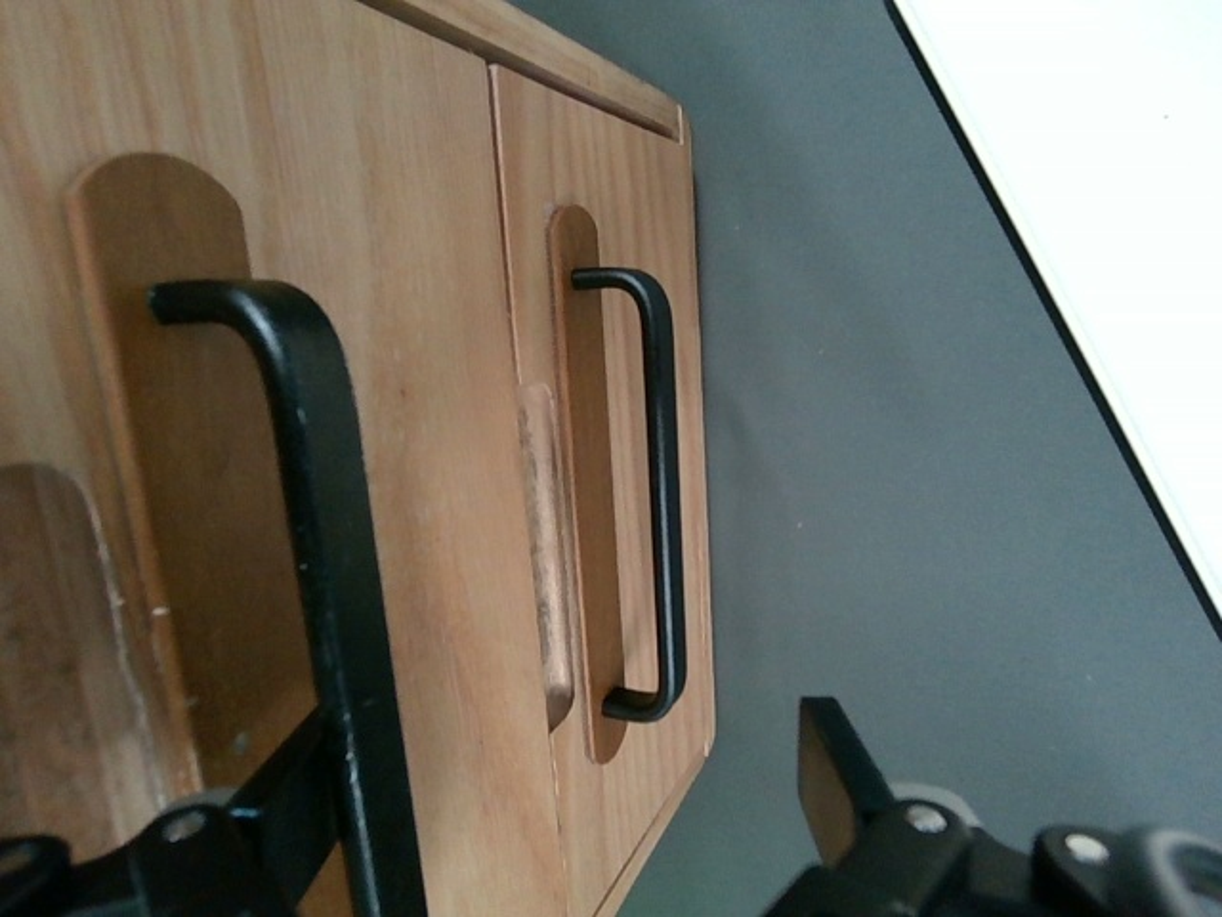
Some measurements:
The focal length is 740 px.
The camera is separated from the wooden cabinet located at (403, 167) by 18.5 centimetres.
